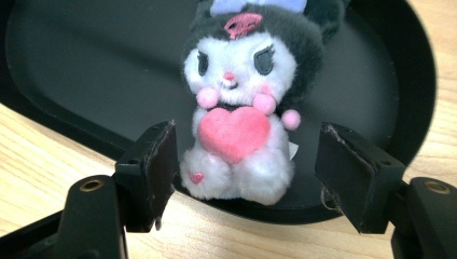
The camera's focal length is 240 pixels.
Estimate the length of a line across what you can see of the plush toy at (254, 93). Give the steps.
Actual span ≈ 6.0 cm
Edges: (184, 72), (297, 107)
Apparent span = √((297 − 184)² + (107 − 72)²) = 118 px
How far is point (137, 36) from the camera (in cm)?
17.0
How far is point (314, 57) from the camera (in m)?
0.104
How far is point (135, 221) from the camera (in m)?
0.071
